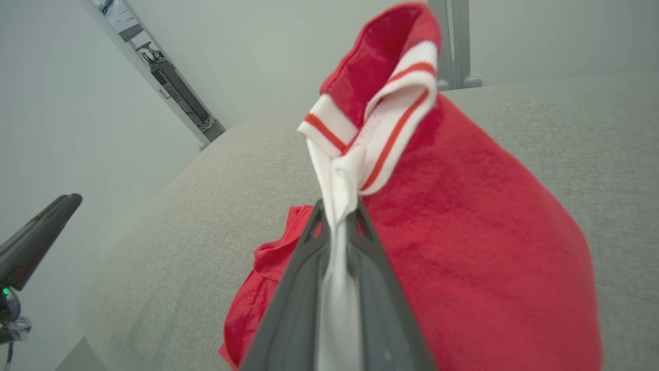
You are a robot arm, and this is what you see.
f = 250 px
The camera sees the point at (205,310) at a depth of 256 mm.
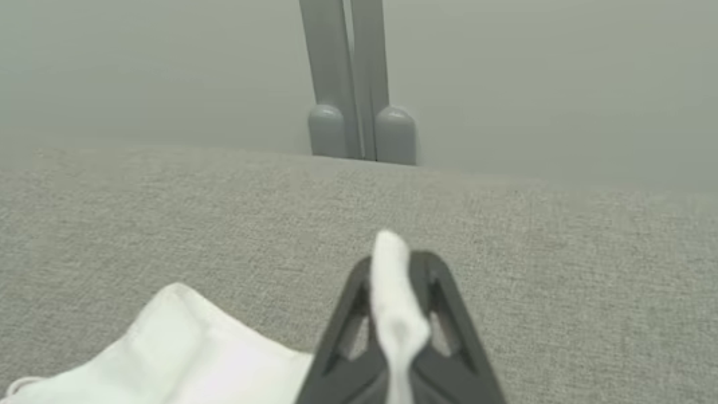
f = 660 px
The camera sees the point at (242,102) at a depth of 699 mm.
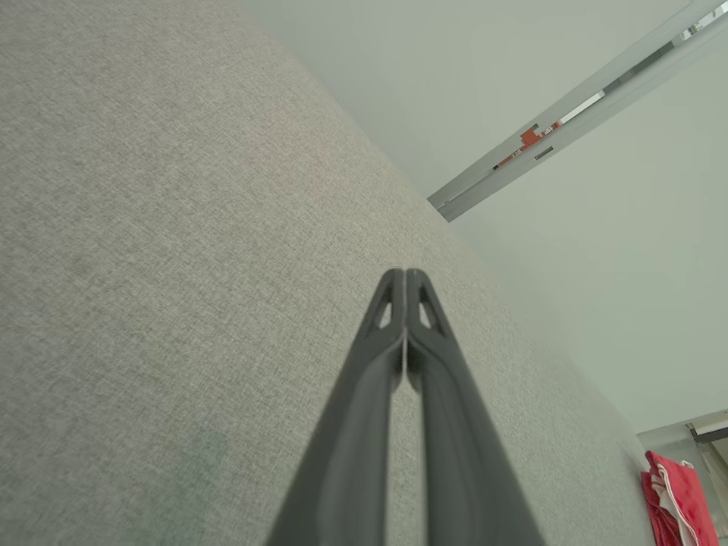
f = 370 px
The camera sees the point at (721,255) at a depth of 695 mm.
